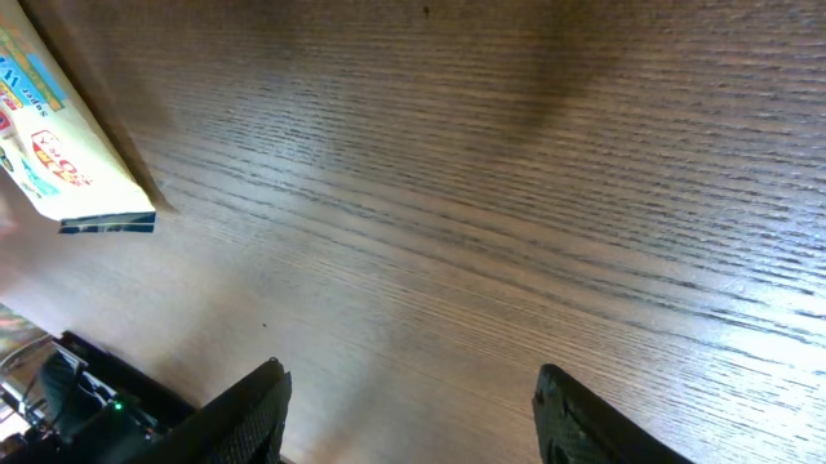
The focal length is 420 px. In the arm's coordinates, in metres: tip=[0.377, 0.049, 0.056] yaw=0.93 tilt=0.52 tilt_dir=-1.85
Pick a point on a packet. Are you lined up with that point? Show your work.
Packet: at (61, 161)
Spot straight below the gripper: (499, 240)
Gap right in the picture ≈ -0.252 m
Gap up in the picture ≈ -0.021 m (measured parallel to the ground, though from here the point appears above the landing spot)
Picture right, in the arm's axes = (cos(yaw), sin(yaw)) = (cos(0.93), sin(0.93)) = (0.598, 0.802)
Picture up, in the arm's axes = (-sin(yaw), cos(yaw)) = (-0.802, 0.598)
Move = gap right × picture right + gap up × picture up = -0.252 × (0.598, 0.802) + (-0.021) × (-0.802, 0.598) = (-0.134, -0.215) m
Goal = tip + move = (0.377, 0.049) + (-0.134, -0.215) = (0.243, -0.166) m
Distance to move = √((-0.134)² + (-0.215)²) = 0.253 m
Lined up (within 0.02 m)? 0.253 ≥ 0.02, so no
